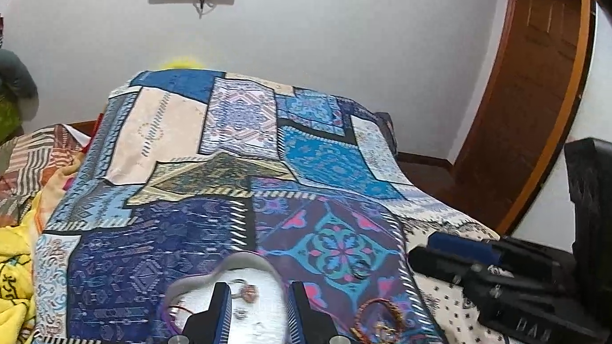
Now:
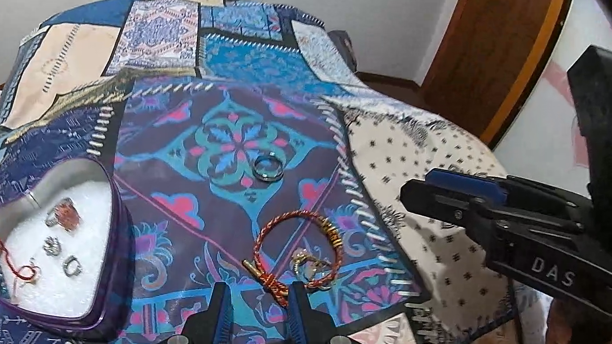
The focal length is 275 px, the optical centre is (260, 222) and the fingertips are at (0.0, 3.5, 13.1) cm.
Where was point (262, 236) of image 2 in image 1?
[359, 313]
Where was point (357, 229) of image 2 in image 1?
[409, 309]
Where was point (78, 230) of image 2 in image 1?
[257, 304]
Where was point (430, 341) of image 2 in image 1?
out of view
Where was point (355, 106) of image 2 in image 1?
[409, 215]
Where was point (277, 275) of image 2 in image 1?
[368, 337]
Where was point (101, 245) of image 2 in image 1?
[280, 316]
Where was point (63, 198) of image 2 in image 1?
[234, 278]
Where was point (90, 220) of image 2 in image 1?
[264, 298]
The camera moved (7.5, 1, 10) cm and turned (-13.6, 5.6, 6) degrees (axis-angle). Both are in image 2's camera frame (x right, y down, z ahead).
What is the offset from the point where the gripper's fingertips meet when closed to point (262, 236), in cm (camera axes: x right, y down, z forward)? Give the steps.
Same point in image 1: (359, 313)
Lens distortion: too large to triangulate
Depth ≈ 16.6 cm
Right of the camera = (x − centre x) × depth / focal length = (262 − 260) × 16.6 / 275 = 0.1 cm
Down from the camera = (y − centre y) × depth / focal length = (236 − 222) × 16.6 / 275 = 0.8 cm
From the fingertips = (right, down, depth) − fingertips = (0.1, 0.8, 16.6) − (0.0, 3.5, 13.1) = (0.1, -2.7, 3.5) cm
Would the fingertips close on that exact spot? no
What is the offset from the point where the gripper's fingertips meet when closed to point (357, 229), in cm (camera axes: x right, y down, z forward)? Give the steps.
Same point in image 1: (409, 309)
Lens distortion: too large to triangulate
Depth ≈ 18.9 cm
Right of the camera ≈ 6.9 cm
Down from the camera ≈ 0.5 cm
From the fingertips = (right, down, depth) − fingertips = (6.9, 0.5, 18.9) − (0.0, 3.5, 13.1) = (6.9, -3.0, 5.8) cm
Would the fingertips close on that exact spot? no
